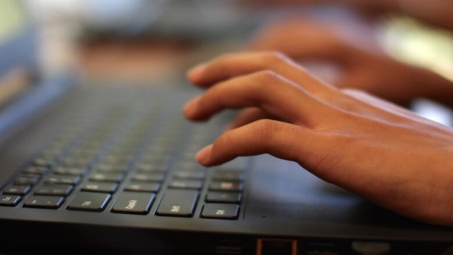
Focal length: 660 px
<question>What's the z-distance of the shift key @ x=178, y=203 from the camera?
1) 7 inches
2) 11 inches</question>
<answer>2</answer>
<question>How far is the key @ x=133, y=203 from me, looking through this camera?
1) 11 inches
2) 6 inches</question>
<answer>1</answer>
<question>Find the real distance, not the image one, between pixel x=129, y=193 and the shift key @ x=178, y=203.
1) 1 inch
2) 3 inches
3) 2 inches</question>
<answer>1</answer>
<question>How far is the key @ x=133, y=203 away from pixel x=394, y=133?
1) 1 inch
2) 2 inches
3) 9 inches
4) 4 inches</question>
<answer>4</answer>
<question>What is the depth value of pixel x=129, y=193?
1) 20 inches
2) 11 inches
3) 37 inches
4) 6 inches</question>
<answer>2</answer>
<question>What is the depth value of pixel x=294, y=151?
1) 11 inches
2) 7 inches</question>
<answer>1</answer>
<question>Distance from pixel x=184, y=215 to pixel x=294, y=151? No need to be exact.</question>
<answer>2 inches</answer>
<question>Estimate the camera's range to pixel x=394, y=133.
1) 6 inches
2) 11 inches</question>
<answer>2</answer>
